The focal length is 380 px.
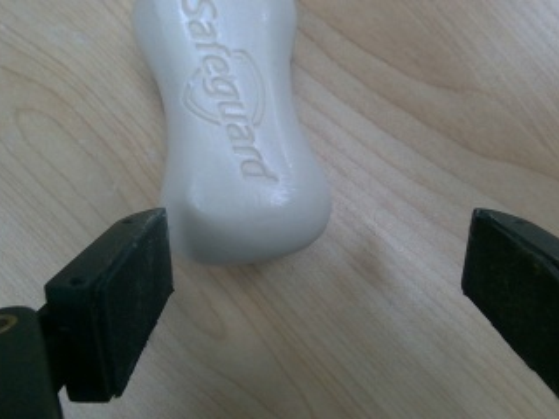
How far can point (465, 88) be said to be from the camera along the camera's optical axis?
142mm

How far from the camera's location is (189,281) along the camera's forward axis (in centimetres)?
12.8

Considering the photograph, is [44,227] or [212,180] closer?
[212,180]

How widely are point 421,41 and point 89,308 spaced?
5.60 inches

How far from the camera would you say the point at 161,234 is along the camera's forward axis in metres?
0.099

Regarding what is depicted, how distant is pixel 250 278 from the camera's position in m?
0.129

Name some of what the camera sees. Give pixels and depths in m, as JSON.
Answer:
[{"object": "white soap bar", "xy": [236, 131], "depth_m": 0.103}]

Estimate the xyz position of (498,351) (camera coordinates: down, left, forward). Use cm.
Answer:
(5.0, -7.7, 13.1)

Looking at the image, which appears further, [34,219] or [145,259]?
[34,219]

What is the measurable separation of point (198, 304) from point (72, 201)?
0.055m

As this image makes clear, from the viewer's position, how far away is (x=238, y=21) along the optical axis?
108 mm

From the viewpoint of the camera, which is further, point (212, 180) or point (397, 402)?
point (397, 402)

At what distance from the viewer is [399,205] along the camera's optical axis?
0.135m

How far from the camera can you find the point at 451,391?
0.423 ft

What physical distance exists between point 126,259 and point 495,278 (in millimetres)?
77

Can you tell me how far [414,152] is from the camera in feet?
0.452

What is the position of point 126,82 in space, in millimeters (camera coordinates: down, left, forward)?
(-45, 54, 134)

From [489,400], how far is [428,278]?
47mm
